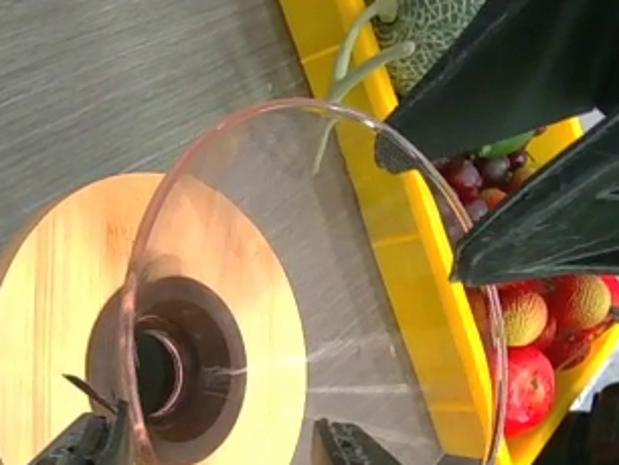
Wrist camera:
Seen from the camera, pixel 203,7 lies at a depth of 46 cm.
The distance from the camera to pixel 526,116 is 24 cm.
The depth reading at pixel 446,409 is 20 cm.
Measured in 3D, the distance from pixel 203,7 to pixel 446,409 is 32 cm.
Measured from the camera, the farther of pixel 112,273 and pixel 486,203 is pixel 486,203.
